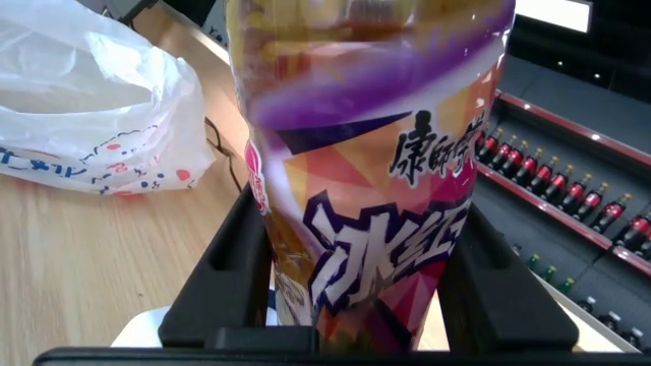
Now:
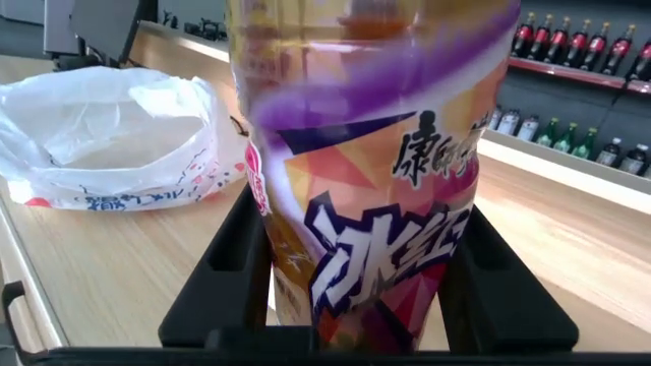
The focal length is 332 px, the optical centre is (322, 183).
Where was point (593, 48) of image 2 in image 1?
[588, 202]
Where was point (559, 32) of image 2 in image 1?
[561, 175]
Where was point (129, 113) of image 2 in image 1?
[85, 65]
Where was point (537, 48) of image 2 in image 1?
[537, 182]
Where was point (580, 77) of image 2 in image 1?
[570, 224]
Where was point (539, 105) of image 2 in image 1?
[524, 236]
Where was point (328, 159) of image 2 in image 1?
moved
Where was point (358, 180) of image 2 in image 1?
moved
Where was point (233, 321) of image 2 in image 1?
on the gripper
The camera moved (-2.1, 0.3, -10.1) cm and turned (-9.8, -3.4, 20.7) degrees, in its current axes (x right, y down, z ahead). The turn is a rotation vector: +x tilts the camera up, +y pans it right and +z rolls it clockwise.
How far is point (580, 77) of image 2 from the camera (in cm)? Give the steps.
Same point in image 1: (570, 224)
Lens distortion: small
Corrected for the turn = (570, 224) rotated by (9.8, 3.4, -20.7) degrees = (594, 69)
Parallax in x = 594 - 580 = 14 px
Pixels from centre = 594 - 322 = 272 px
Depth = (focal length * move right - pixels from centre * move ahead) / parallax = (332 * (-2.1) - 272 * (-10.1)) / 14 = (-697.2 - (-2747.2)) / 14 = 2050 / 14 = 146.4 cm
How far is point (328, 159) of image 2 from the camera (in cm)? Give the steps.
Same point in image 1: it moved, so can't triangulate
Depth by eye ≈ 6.2 cm
